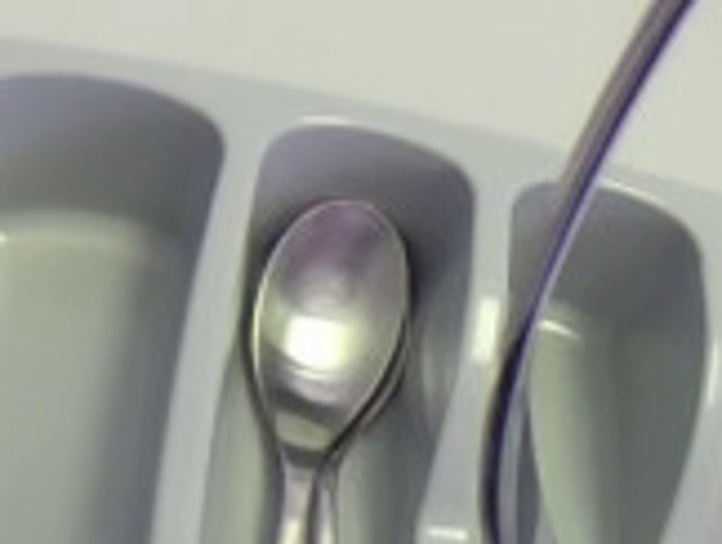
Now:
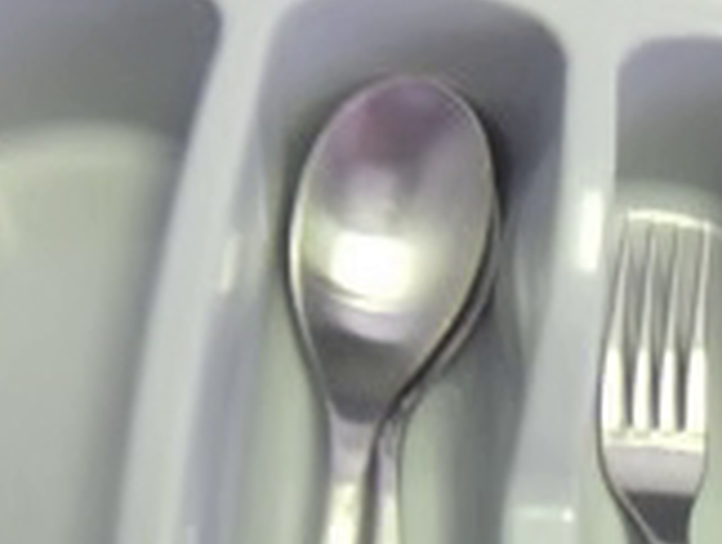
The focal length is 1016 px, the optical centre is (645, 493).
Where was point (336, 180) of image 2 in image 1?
[291, 276]
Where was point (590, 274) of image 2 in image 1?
[485, 362]
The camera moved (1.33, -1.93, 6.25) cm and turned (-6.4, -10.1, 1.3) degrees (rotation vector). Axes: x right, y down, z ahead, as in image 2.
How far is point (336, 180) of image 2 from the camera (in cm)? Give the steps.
Match in image 1: (291, 276)
Lens distortion: too large to triangulate
Depth by eye ≈ 18.8 cm
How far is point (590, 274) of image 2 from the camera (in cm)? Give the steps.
Match in image 1: (485, 362)
Lens distortion: small
With the camera's turn undone = (485, 362) rotated by (6.4, 10.1, -1.3) degrees = (660, 248)
Disparity in x = 660 - 590 = 70 px
Pixels from centre = 660 - 645 = 15 px
Depth = (focal length · move right - pixels from centre · move ahead) / disparity = (1016 · 1.33 - 15 · 6.25) / 70 = (1351.28 - 93.75) / 70 = 1257.53 / 70 = 18.0 cm
